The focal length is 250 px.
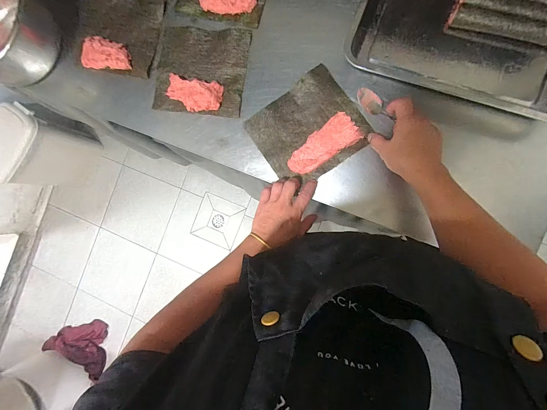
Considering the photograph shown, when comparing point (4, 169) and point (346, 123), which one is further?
point (4, 169)

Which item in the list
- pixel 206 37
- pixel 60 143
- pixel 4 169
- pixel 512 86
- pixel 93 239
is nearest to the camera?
pixel 512 86

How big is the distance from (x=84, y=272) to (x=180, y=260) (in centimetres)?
61.8

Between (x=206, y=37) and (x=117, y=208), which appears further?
(x=117, y=208)

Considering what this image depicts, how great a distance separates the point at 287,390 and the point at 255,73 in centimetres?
53.9

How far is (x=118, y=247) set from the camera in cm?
150.2

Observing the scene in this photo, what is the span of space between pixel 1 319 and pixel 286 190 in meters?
2.082

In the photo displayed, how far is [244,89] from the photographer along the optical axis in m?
0.534

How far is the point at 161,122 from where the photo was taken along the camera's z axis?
56.9cm

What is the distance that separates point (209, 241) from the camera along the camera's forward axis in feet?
4.537

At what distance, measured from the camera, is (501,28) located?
1.442 feet

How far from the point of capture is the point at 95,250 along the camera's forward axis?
4.928ft

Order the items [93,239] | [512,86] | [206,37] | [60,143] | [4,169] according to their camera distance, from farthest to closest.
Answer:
[93,239] → [60,143] → [4,169] → [206,37] → [512,86]

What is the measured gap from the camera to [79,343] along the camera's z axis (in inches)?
55.90

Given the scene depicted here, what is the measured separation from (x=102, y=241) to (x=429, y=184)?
169.2cm

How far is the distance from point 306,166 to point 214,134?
21.1cm

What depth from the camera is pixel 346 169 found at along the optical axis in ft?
1.639

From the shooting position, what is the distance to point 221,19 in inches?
21.33

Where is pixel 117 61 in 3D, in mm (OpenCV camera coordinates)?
(-347, -318, 563)

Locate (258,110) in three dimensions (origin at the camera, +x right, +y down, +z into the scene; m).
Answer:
(-0.031, -0.195, 0.525)

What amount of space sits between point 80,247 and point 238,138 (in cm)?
149.0

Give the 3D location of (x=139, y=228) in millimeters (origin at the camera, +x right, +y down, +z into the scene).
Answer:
(-779, 135, 1480)

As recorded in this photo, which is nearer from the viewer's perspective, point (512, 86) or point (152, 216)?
point (512, 86)
